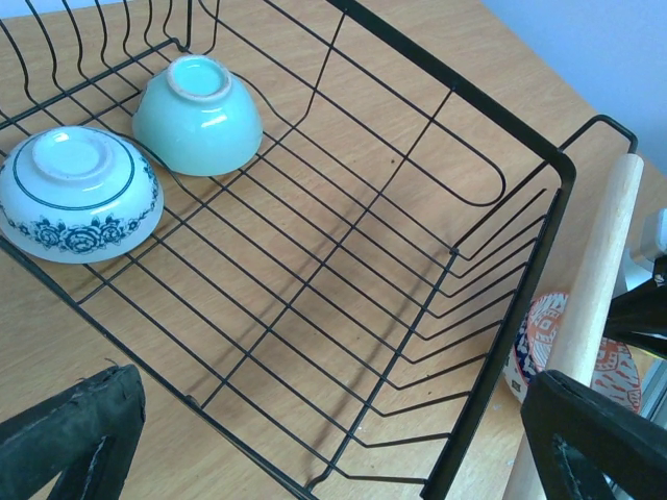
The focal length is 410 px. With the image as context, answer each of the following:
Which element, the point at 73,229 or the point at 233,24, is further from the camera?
the point at 233,24

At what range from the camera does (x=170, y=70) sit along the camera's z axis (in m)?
0.341

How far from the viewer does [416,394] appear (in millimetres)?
360

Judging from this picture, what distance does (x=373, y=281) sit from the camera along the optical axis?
396mm

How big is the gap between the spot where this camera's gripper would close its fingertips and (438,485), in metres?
0.126

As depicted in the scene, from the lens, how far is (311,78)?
51.0 centimetres

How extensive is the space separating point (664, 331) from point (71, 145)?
460 mm

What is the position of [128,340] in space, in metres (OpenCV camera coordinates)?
(-0.155, 0.072, 0.311)

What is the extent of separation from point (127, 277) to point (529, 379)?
34.0 centimetres

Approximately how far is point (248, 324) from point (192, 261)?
0.241 feet

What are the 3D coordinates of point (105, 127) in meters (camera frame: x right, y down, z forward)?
(-0.212, -0.113, 0.382)

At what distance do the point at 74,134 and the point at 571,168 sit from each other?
377 millimetres

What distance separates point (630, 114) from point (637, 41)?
4.38 inches

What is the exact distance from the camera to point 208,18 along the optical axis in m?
0.504

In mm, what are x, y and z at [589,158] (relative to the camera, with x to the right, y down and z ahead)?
(389, -132, 607)

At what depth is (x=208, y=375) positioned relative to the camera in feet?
1.035

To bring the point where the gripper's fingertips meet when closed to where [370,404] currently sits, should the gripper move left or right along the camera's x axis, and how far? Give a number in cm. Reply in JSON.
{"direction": "right", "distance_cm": 3.3}

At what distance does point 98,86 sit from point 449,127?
0.415m

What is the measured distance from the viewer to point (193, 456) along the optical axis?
28.9 cm

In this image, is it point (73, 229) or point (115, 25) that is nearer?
point (73, 229)

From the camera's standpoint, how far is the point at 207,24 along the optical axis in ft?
1.630

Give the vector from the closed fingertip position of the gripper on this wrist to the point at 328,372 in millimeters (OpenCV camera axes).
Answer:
(-2, 72, 248)

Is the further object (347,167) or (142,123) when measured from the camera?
(347,167)

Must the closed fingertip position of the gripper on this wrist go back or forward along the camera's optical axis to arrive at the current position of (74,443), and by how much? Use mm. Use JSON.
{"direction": "back", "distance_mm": 24}

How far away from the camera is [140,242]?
32.5cm

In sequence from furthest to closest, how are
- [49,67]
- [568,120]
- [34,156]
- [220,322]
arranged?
[568,120]
[49,67]
[220,322]
[34,156]

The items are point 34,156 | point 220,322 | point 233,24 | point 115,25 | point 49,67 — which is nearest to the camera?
point 34,156
